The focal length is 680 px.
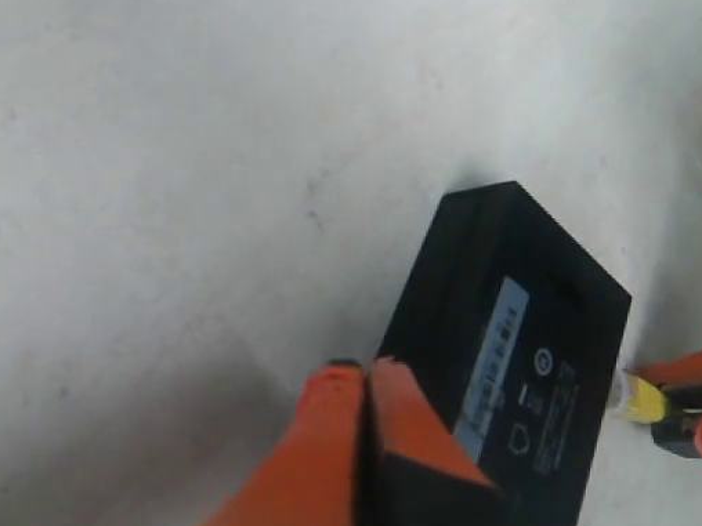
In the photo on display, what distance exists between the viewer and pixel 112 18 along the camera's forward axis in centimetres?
11.7

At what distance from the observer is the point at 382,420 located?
9.6 cm

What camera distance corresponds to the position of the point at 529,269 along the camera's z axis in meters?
0.15

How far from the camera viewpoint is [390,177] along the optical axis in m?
0.15

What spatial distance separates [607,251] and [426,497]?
0.15 m

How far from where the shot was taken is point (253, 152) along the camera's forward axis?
13.3cm

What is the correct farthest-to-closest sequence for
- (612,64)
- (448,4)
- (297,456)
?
1. (612,64)
2. (448,4)
3. (297,456)

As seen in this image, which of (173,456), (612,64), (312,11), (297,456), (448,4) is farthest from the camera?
(612,64)

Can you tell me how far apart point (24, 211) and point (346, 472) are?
0.07m

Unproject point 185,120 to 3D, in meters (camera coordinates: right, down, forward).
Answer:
(-0.030, -0.026, 0.125)

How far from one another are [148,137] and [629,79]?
16.9 centimetres

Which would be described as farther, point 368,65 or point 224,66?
point 368,65

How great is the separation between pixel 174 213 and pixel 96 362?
1.12 inches

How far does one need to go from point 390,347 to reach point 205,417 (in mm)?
42

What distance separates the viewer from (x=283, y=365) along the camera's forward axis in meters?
0.13

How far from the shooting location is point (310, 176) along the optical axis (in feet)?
0.46

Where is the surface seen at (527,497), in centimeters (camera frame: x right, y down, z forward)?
(3.6, 4.7, 14.1)

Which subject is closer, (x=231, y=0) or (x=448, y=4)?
(x=231, y=0)

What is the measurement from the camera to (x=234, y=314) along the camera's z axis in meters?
0.13

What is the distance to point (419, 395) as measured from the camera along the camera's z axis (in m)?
0.10

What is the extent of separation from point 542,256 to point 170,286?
7.9 centimetres

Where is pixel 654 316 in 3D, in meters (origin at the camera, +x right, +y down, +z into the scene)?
(0.099, 0.017, 0.223)

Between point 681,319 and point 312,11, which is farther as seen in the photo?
point 681,319
